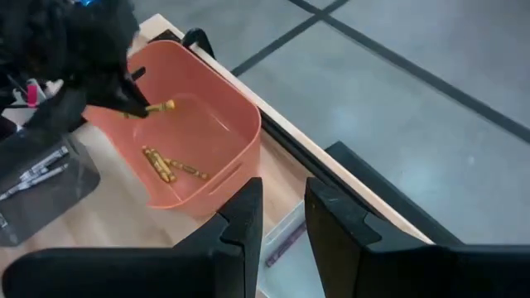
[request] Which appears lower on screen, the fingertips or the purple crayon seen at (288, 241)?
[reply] The purple crayon seen at (288, 241).
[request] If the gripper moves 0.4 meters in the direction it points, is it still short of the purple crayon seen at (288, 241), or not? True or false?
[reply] False.
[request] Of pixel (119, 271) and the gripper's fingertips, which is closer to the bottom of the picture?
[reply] Pixel (119, 271).
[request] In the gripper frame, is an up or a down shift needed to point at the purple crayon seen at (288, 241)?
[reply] Down.
